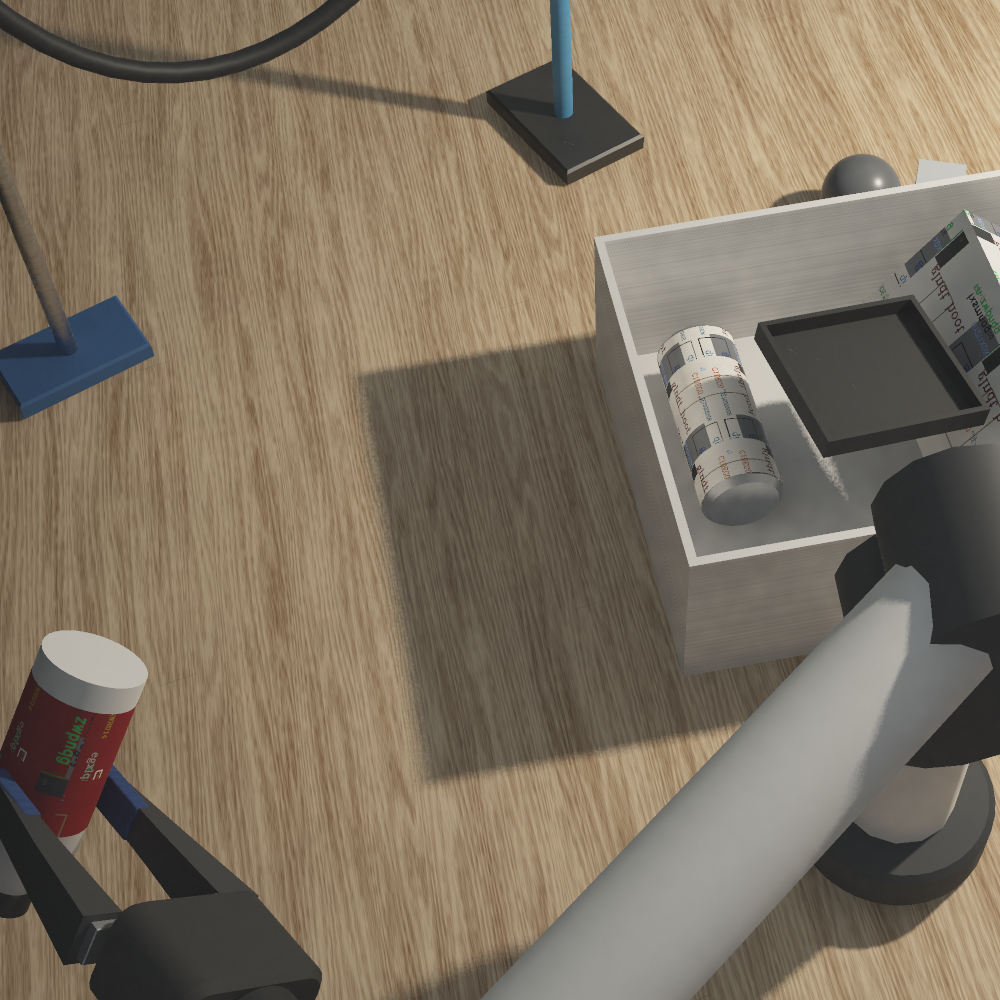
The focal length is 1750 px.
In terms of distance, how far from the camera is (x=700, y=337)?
115.2 centimetres

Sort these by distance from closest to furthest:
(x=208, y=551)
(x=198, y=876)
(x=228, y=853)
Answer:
(x=198, y=876), (x=228, y=853), (x=208, y=551)

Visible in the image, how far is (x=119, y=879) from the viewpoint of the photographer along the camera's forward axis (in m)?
1.008

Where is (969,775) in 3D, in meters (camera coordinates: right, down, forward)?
(0.262, 0.154, 0.979)

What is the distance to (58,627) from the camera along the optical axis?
1113 mm

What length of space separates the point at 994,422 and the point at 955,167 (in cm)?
28.4

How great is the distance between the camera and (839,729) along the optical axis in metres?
0.747

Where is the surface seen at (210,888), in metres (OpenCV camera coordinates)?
(-0.141, 0.189, 0.851)

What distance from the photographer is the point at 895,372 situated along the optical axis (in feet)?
3.552

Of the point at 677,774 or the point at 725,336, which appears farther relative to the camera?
the point at 725,336

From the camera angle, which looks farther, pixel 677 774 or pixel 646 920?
pixel 677 774

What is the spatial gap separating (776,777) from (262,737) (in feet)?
1.349

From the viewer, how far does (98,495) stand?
117.4 cm

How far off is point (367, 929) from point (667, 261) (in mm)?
467

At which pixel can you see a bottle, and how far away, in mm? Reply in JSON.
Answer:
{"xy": [67, 737], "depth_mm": 862}

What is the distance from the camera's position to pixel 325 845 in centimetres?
101.4

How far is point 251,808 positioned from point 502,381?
353 mm

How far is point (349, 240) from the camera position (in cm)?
130.1
